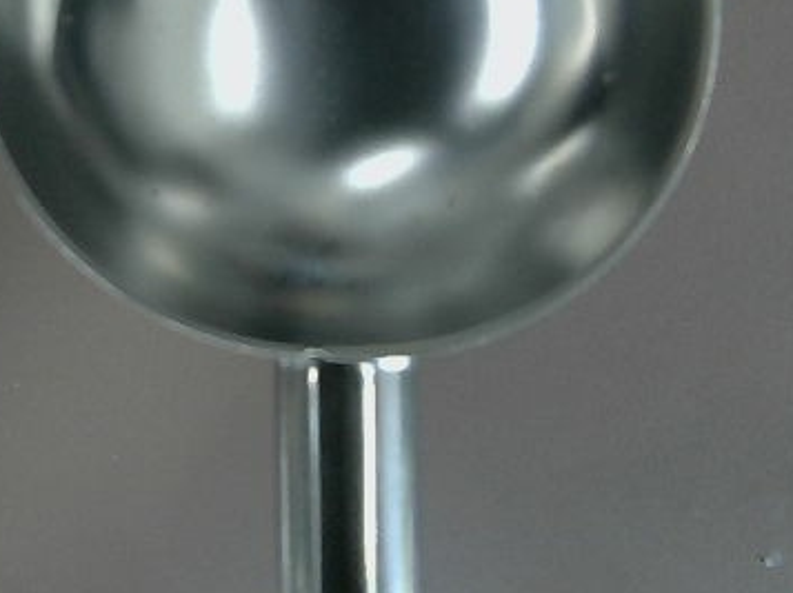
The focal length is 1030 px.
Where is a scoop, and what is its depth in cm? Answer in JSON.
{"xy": [336, 1], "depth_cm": 13.1}
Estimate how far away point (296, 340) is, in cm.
11.9
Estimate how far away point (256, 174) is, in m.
0.13
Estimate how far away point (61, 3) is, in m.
0.14
